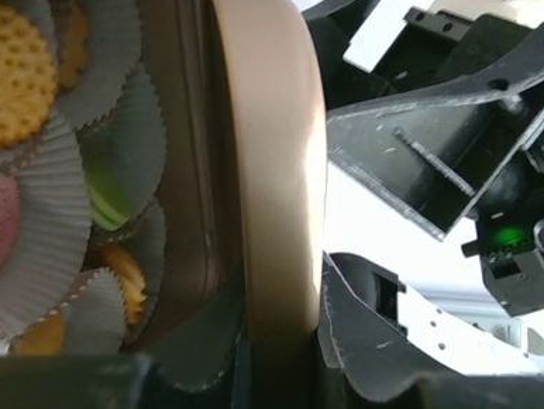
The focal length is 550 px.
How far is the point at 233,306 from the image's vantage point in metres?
0.101

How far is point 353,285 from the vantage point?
0.452 m

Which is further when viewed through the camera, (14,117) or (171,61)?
(171,61)

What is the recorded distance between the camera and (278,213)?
0.078 m

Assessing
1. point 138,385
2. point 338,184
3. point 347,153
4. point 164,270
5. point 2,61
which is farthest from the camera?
point 338,184

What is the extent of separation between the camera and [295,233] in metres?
0.080

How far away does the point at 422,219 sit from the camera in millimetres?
226

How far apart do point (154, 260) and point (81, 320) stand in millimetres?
58

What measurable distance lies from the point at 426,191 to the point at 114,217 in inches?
5.15

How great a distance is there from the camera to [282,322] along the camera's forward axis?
0.088 meters

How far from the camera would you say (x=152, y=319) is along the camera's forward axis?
28.7 cm

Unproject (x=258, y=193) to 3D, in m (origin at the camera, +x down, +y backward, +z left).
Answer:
(-0.001, -0.075, 0.002)

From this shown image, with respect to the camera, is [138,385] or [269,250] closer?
[138,385]

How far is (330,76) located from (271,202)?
242 mm

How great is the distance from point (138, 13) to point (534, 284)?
278 mm

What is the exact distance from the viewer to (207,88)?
0.250 m

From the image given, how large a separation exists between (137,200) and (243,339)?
0.629 feet

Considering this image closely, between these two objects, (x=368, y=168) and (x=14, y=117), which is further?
(x=368, y=168)

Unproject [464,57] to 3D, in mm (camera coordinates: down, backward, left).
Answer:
(-70, -257, -91)

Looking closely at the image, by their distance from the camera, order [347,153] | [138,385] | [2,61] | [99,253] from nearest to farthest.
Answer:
[138,385], [2,61], [347,153], [99,253]

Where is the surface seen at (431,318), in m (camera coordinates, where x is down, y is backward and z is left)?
(0.096, -0.467, -0.136)

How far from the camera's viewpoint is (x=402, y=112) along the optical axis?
0.667 ft

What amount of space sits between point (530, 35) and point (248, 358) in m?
0.203
